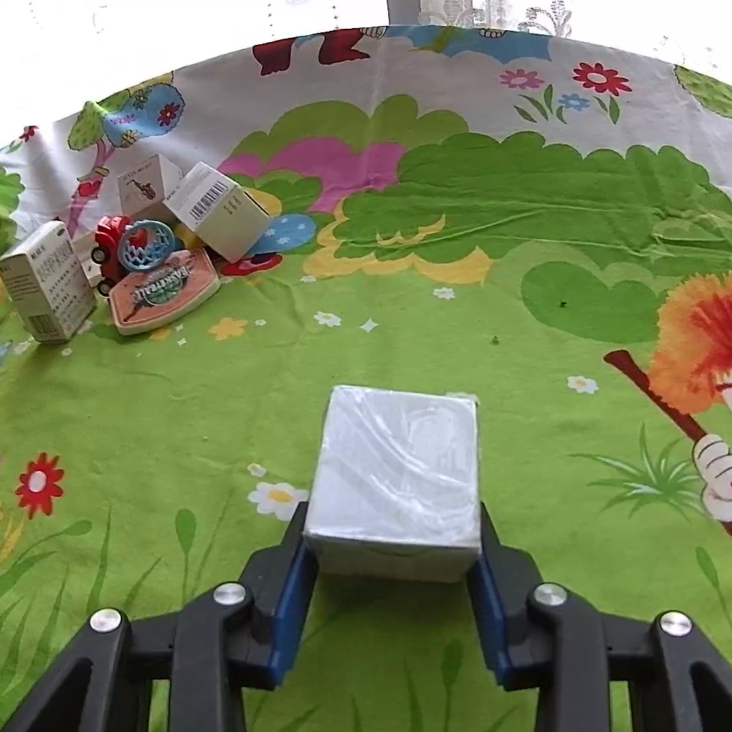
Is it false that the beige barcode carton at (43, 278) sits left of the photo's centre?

no

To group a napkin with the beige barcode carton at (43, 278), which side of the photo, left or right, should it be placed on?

left

